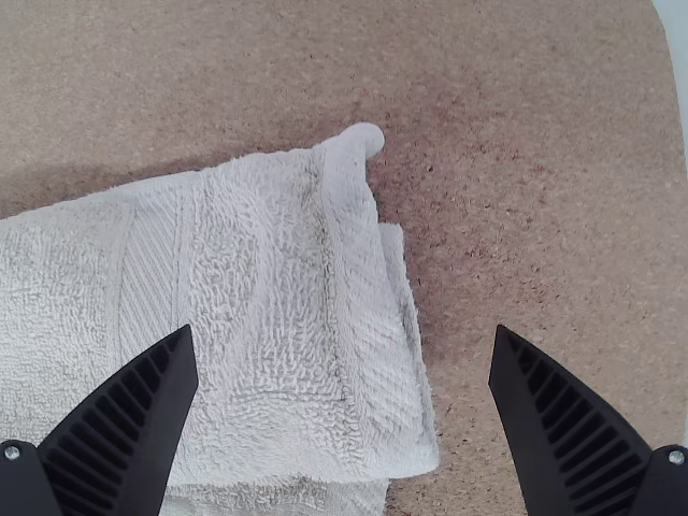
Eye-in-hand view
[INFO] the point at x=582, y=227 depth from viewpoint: 17.3 centimeters
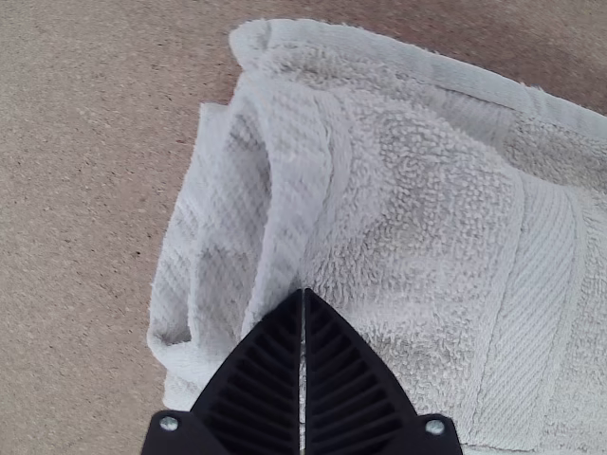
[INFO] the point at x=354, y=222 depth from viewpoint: 15.2 centimeters
